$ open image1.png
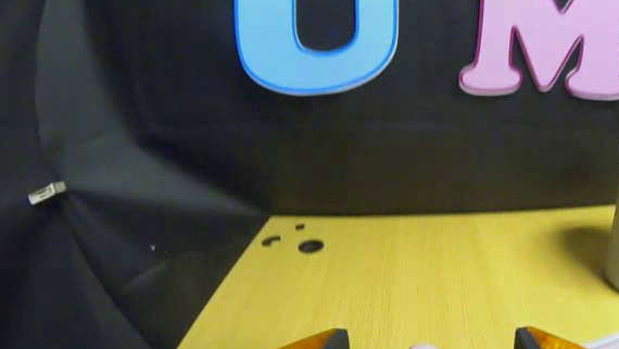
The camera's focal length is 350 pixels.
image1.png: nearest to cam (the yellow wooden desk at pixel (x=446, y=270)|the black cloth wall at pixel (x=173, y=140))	The yellow wooden desk
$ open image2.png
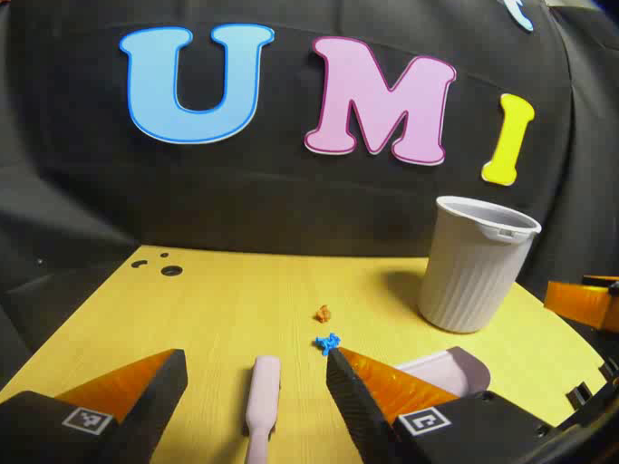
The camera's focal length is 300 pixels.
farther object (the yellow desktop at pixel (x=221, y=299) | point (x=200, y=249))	Point (x=200, y=249)
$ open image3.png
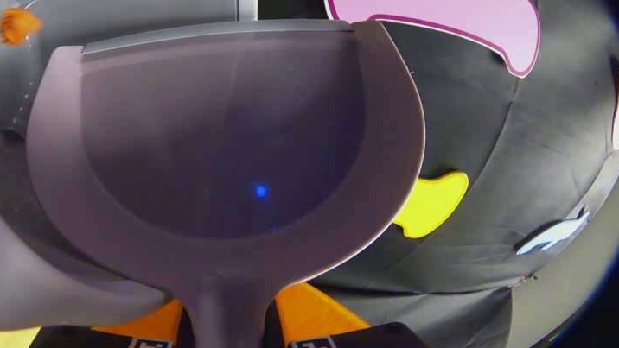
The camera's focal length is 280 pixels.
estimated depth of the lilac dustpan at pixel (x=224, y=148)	16.6 cm
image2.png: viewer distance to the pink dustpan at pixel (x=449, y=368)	37.3 cm
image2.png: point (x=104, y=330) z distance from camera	37.1 cm
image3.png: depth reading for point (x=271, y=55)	16.3 cm
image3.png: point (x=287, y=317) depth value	10.2 cm
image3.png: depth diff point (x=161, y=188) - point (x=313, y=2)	-11.1 cm
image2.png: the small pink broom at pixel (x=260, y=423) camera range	22.1 cm
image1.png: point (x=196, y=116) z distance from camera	70.5 cm
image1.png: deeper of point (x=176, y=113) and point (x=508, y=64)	Point (x=176, y=113)
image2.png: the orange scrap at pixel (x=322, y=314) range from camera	52.0 cm
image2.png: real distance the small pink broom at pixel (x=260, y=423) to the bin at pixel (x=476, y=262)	38.2 cm
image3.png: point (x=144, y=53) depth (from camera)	14.0 cm
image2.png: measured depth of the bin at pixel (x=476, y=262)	39.8 cm
